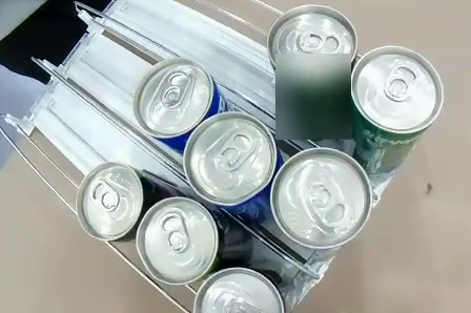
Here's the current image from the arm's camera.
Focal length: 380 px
Question: Is the blue can near <178, 94> or the green can near <396, 87> the nearer one?
Answer: The green can

Question: Quick check: width of the blue can near <178, 94>? Roughly is fine.
Answer: About 0.05 m

